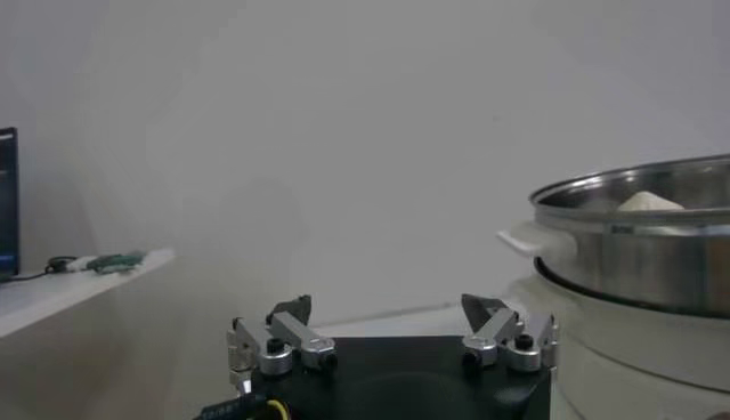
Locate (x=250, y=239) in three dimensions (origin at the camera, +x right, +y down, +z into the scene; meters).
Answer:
(-0.220, 0.044, 0.719)

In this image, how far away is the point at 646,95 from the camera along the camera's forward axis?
2.014 ft

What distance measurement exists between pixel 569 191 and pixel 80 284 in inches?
24.15

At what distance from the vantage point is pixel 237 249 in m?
0.725

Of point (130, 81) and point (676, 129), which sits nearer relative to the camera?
point (676, 129)

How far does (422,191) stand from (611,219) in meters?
0.409

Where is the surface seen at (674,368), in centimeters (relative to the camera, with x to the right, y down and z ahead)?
(22.4, 11.0, 27.0)

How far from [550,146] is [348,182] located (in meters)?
0.356

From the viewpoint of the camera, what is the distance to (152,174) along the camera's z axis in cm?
72.2

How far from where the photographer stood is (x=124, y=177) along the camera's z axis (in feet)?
2.392

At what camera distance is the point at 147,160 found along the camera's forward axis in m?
0.719

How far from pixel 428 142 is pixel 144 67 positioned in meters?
0.544

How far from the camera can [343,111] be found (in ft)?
2.196

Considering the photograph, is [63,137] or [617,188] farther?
[63,137]

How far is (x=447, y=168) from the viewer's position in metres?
0.667

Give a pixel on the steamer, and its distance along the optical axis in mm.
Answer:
(639, 240), 267 mm

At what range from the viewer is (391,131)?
0.667 m

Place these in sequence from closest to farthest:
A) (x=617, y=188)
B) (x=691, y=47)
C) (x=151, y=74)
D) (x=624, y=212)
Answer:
(x=624, y=212) < (x=617, y=188) < (x=691, y=47) < (x=151, y=74)
